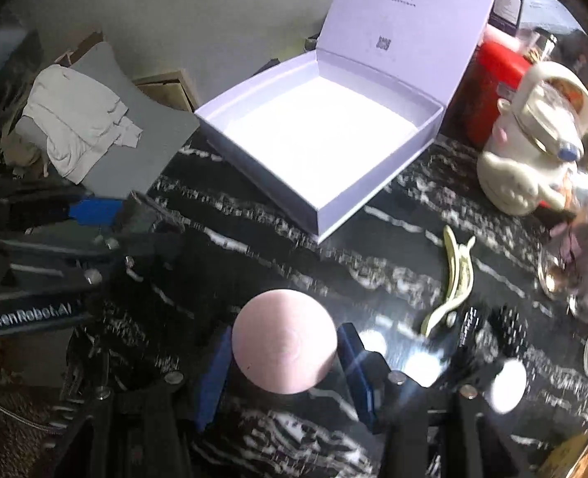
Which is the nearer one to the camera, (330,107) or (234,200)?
(234,200)

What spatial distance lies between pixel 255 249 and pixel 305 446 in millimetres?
200

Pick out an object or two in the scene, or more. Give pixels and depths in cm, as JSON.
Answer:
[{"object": "box", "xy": [319, 142], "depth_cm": 30.5}, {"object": "pink round sponge puff", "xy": [284, 342], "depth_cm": 10.6}]

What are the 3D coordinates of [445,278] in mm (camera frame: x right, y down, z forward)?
(152, 36, 218)

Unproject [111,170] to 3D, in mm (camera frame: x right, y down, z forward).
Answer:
(-603, -245, 666)

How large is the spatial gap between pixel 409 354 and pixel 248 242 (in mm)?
193

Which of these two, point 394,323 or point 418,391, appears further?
point 394,323

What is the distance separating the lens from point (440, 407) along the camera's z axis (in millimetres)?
60

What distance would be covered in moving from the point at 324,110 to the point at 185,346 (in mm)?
347

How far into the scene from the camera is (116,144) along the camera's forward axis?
0.677 metres

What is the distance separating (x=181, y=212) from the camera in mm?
289

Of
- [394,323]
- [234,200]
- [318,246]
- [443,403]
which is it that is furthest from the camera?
[234,200]

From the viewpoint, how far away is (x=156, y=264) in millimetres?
264

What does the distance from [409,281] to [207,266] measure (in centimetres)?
20.4

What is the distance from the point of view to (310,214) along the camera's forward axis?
218 millimetres

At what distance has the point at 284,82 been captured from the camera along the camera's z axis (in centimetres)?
34.1

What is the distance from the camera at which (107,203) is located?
0.129 metres

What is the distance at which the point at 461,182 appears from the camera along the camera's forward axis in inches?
10.33
